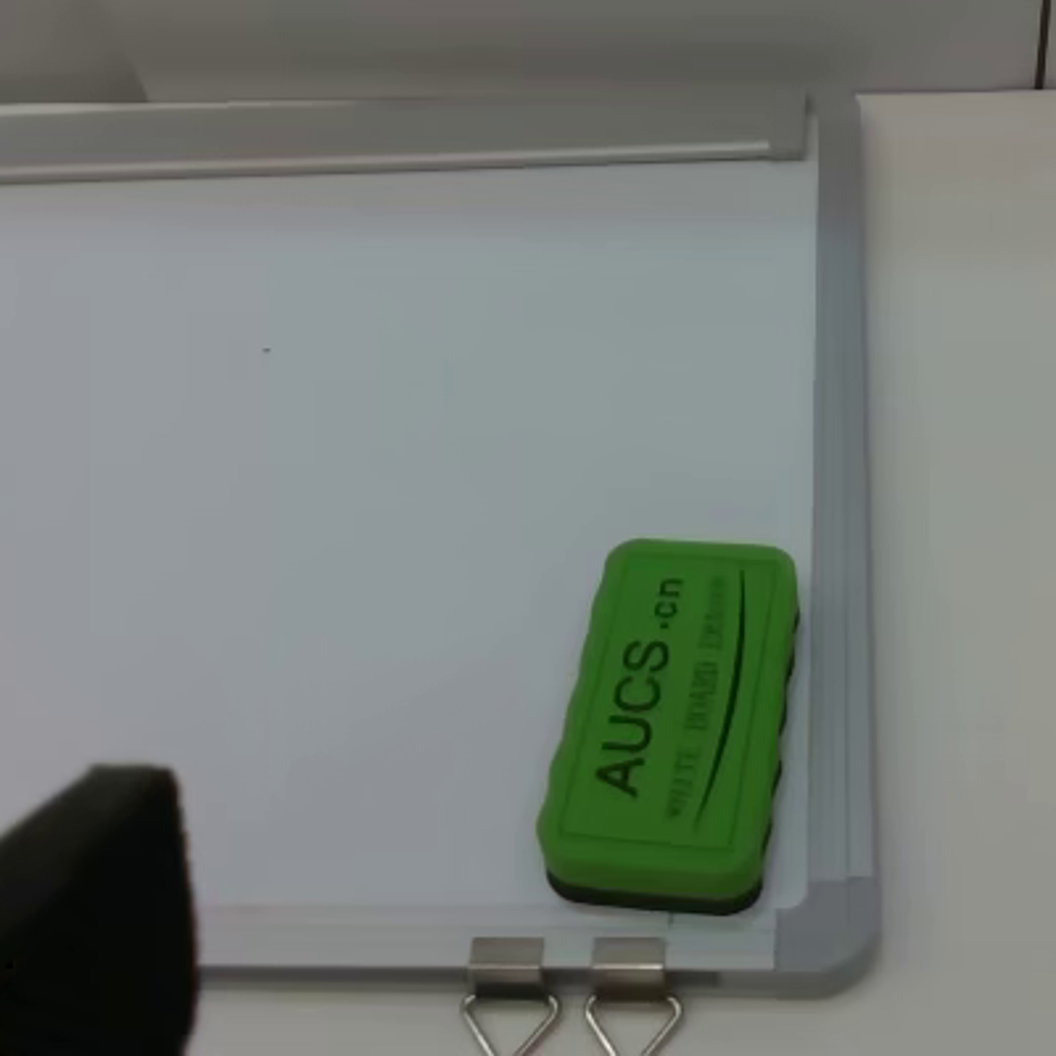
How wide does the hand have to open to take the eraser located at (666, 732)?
5.8 centimeters
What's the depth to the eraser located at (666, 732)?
42.2 centimeters
